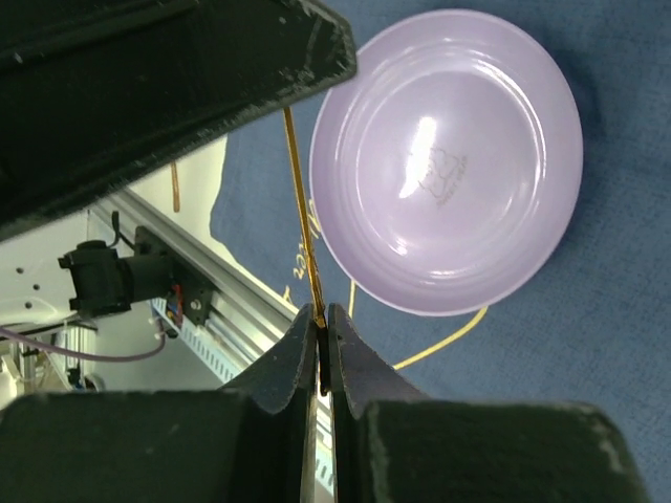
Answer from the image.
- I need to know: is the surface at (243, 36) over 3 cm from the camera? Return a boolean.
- True
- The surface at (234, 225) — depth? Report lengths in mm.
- About 460 mm.
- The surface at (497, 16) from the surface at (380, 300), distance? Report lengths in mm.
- roughly 204 mm
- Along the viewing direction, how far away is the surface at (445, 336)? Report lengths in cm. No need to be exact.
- It's 31 cm away.
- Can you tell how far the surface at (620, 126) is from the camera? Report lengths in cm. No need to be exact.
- The camera is 22 cm from the surface at (620, 126).
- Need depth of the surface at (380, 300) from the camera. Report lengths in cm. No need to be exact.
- That's 31 cm.
